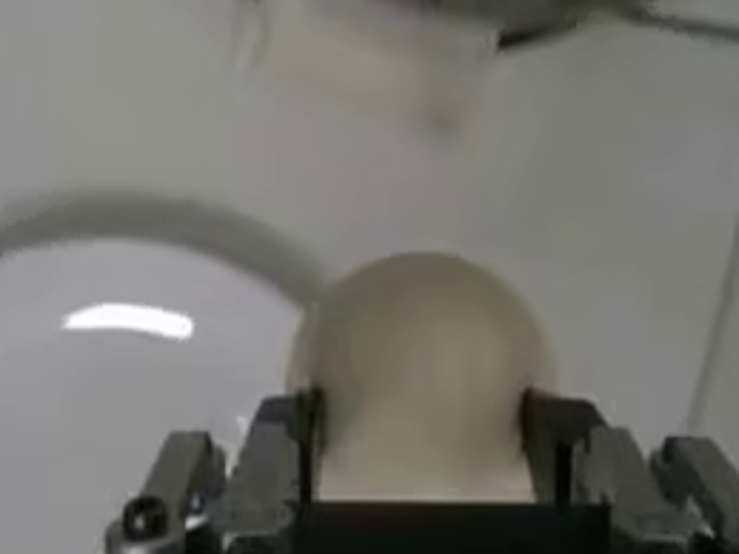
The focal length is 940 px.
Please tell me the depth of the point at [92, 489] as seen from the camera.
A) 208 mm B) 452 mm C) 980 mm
B) 452 mm
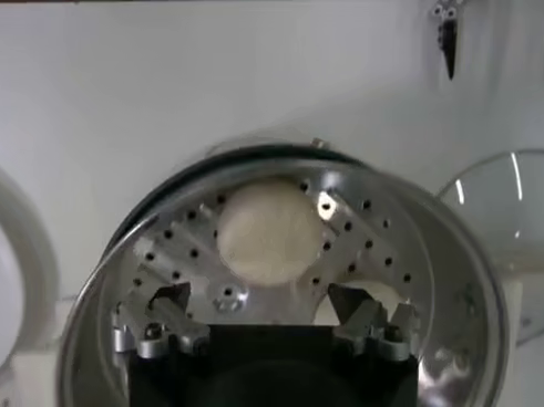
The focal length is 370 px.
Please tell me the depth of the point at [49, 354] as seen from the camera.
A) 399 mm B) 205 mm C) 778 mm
A) 399 mm
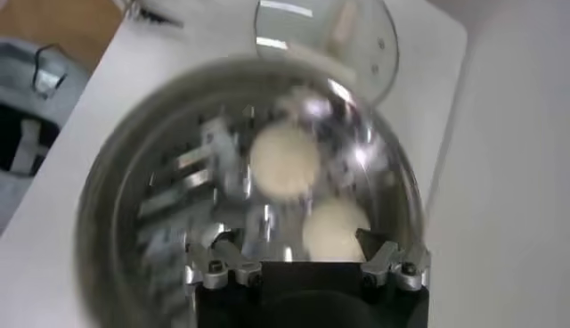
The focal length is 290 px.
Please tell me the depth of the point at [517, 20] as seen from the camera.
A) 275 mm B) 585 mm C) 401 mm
B) 585 mm
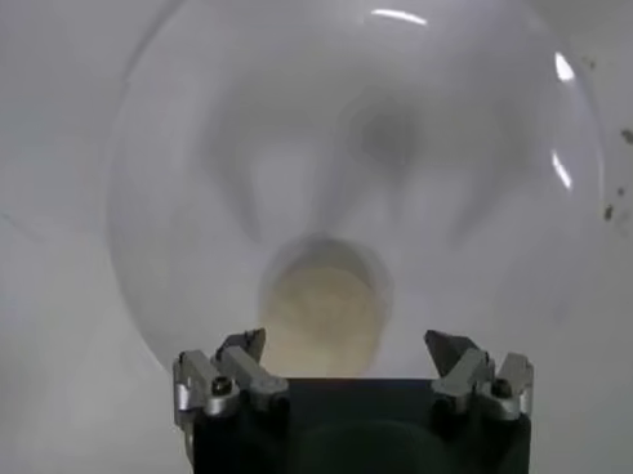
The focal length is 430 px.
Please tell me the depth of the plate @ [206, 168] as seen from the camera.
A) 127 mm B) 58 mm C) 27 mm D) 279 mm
D) 279 mm
